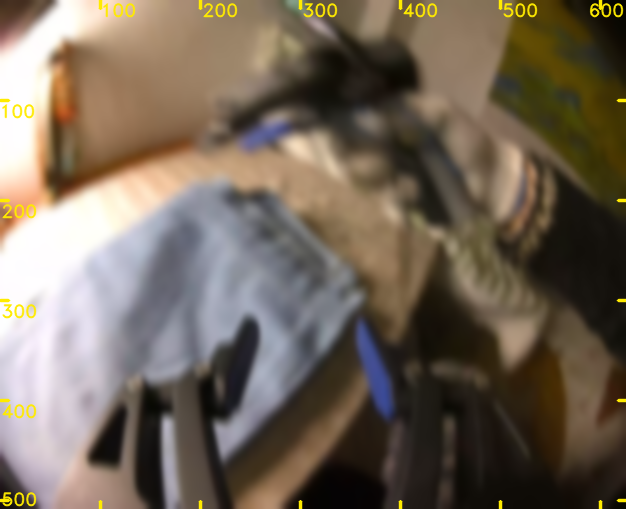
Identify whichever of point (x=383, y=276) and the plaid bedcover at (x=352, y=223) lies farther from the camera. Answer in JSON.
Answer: {"value": "plaid bedcover at (x=352, y=223)"}
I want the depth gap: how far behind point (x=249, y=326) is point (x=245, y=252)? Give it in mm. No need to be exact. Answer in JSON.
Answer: {"value_mm": 131}
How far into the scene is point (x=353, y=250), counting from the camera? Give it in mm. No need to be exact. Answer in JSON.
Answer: {"value_mm": 341}
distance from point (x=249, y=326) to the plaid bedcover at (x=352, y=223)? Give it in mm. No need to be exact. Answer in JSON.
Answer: {"value_mm": 316}
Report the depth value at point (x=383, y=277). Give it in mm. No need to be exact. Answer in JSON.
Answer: {"value_mm": 315}
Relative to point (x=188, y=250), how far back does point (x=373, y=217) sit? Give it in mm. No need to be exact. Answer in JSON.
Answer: {"value_mm": 195}
